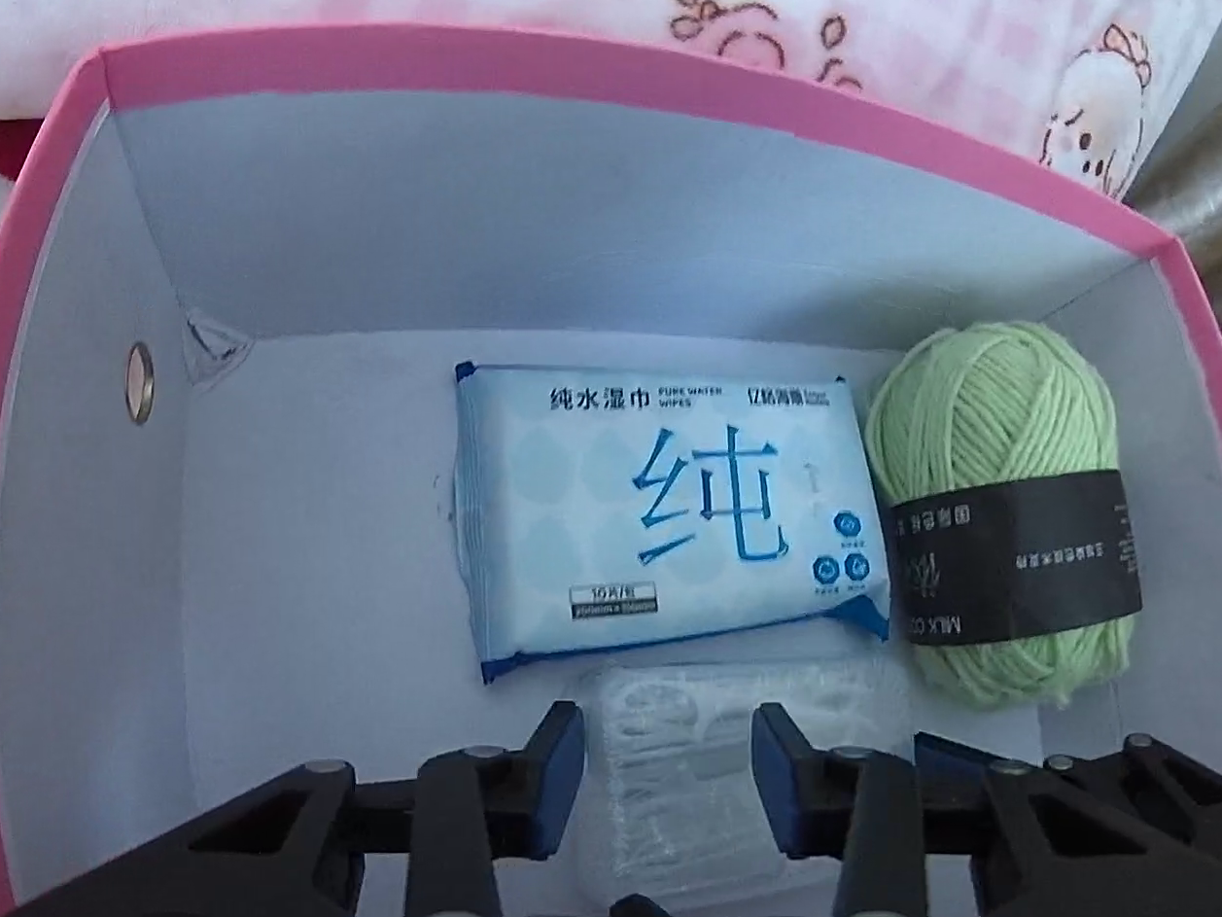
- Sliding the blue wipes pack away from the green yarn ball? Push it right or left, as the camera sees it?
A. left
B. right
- A
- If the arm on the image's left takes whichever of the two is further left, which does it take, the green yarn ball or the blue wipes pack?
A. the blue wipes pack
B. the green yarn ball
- A
